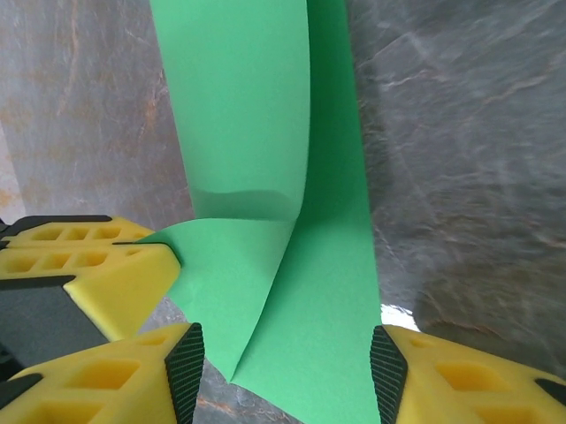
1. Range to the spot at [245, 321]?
0.150 m
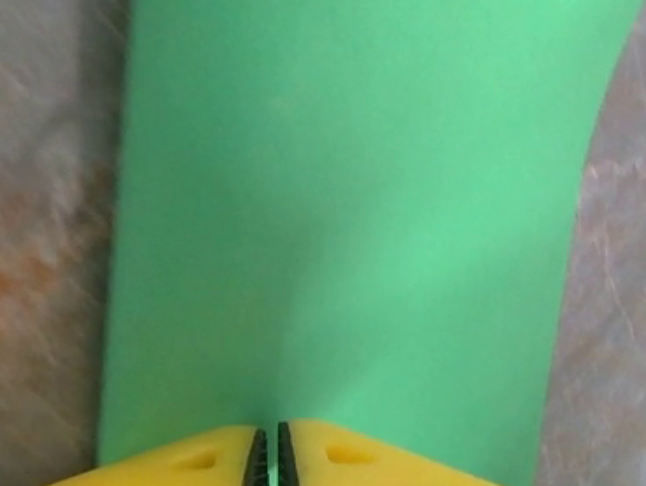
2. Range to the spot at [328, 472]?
0.076 m
